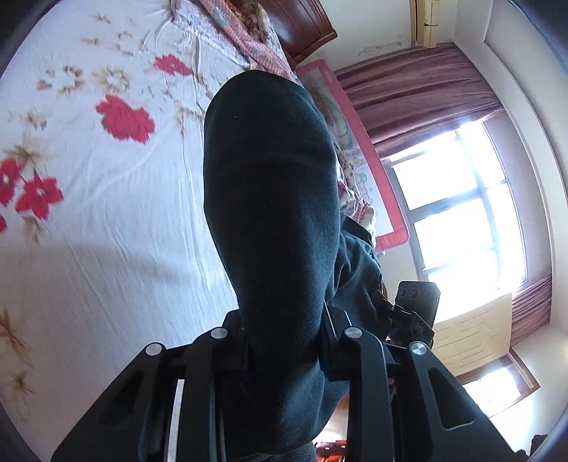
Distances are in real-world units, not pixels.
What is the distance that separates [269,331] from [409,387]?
0.057 m

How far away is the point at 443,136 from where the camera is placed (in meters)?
1.585

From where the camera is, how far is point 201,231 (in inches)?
12.41

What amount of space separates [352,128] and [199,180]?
145.5 cm

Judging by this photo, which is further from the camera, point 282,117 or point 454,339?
point 454,339

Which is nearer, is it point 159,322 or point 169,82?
point 159,322

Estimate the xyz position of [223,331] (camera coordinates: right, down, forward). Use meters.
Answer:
(-0.024, 0.037, 0.079)

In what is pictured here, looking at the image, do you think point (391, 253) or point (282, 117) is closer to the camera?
point (282, 117)

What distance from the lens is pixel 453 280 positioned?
1818mm

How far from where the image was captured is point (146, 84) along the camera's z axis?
0.262 m

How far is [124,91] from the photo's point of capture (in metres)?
0.217

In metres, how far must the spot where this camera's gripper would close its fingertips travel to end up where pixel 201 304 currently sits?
0.186

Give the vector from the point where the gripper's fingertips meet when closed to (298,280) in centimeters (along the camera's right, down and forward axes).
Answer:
(0.6, -1.9, -4.8)

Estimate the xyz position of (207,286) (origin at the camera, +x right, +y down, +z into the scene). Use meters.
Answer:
(-0.108, 0.067, 0.290)

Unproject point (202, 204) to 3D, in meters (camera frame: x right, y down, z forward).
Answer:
(-0.131, -0.055, 0.333)

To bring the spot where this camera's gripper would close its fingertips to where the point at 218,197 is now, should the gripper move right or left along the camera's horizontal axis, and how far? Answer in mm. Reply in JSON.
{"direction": "left", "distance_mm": 26}

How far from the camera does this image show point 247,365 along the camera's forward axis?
68mm

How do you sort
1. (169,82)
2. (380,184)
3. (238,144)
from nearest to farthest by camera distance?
(238,144) < (169,82) < (380,184)

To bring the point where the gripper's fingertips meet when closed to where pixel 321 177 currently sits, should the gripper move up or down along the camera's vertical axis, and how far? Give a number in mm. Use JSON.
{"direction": "up", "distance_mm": 62}

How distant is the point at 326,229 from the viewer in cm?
9.8

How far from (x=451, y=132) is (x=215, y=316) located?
8.064 ft

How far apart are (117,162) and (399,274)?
2.276 metres

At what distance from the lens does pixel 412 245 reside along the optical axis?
1926 mm

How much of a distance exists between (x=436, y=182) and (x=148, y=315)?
238.5cm

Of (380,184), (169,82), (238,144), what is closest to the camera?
(238,144)

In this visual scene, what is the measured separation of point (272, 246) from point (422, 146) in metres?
2.292

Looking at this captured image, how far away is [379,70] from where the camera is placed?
1722mm
